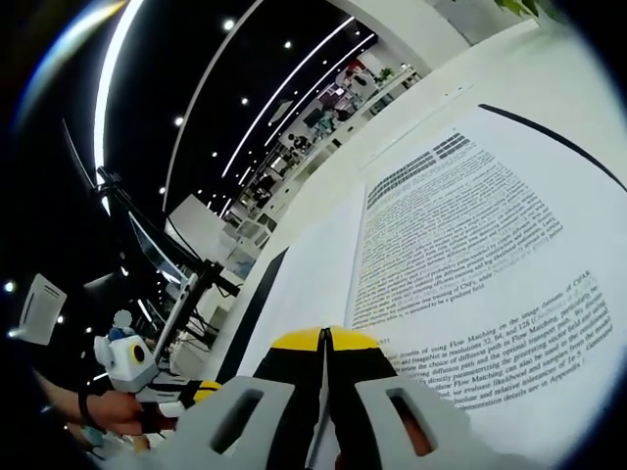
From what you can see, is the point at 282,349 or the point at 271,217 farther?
the point at 271,217

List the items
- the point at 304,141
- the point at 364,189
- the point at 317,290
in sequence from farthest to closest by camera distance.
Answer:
1. the point at 304,141
2. the point at 364,189
3. the point at 317,290

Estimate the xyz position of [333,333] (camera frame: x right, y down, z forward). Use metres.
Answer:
(0.006, 0.047, 0.097)

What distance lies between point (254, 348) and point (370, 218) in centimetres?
20.5

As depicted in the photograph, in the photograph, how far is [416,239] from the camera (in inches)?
4.95

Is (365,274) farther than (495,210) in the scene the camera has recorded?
Yes

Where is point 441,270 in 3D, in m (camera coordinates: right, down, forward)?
(0.062, 0.016, 0.094)

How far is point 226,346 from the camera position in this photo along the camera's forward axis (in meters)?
0.329

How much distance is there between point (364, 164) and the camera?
0.384m

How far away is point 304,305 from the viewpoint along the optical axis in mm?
192

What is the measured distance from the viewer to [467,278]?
77 mm

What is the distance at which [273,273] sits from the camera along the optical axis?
1.246ft

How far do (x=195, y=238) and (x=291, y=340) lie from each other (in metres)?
4.651

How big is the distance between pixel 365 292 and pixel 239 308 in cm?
38.8

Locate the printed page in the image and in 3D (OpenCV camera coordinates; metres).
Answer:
(460, 225), at (0.080, -0.008, 0.100)

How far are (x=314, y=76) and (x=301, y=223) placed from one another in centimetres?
674.2

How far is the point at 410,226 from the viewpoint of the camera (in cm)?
13.9

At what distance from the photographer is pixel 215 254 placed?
12.953 feet
